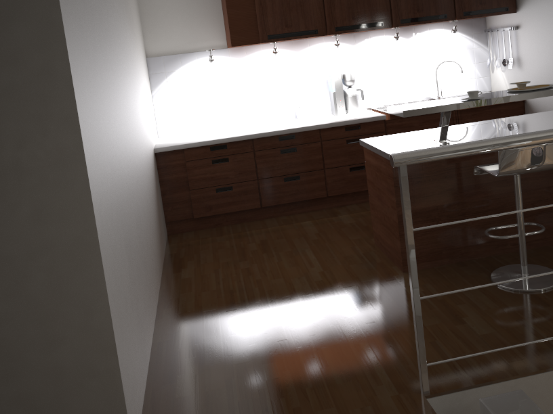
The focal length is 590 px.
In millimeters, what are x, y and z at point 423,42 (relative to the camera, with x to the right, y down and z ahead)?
(1520, -1680, 5900)

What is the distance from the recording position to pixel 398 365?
291cm

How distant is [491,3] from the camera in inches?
207

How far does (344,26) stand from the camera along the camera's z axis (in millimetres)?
5128

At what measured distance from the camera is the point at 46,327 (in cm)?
235

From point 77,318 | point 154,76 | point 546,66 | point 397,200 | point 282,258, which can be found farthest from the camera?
point 154,76

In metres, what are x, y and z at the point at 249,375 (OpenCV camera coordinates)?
(-0.13, 0.79, 3.01)

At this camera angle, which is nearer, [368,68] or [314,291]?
[314,291]

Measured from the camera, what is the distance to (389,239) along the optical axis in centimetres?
410

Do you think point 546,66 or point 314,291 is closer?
point 314,291

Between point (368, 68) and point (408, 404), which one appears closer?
point (408, 404)

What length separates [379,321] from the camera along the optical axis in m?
3.34

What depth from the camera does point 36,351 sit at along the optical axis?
2367 mm

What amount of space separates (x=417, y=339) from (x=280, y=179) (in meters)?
2.95

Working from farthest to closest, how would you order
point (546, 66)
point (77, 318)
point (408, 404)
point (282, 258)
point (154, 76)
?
point (154, 76)
point (546, 66)
point (282, 258)
point (408, 404)
point (77, 318)

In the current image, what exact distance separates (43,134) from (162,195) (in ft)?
10.3

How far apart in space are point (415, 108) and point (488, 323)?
1261 mm

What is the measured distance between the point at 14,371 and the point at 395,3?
422 cm

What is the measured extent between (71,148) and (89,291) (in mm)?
548

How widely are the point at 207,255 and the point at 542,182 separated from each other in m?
2.51

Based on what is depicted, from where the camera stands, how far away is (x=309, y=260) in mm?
4352

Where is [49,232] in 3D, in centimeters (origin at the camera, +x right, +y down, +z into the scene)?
(-84, 9, 226)

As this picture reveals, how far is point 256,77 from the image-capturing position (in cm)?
575
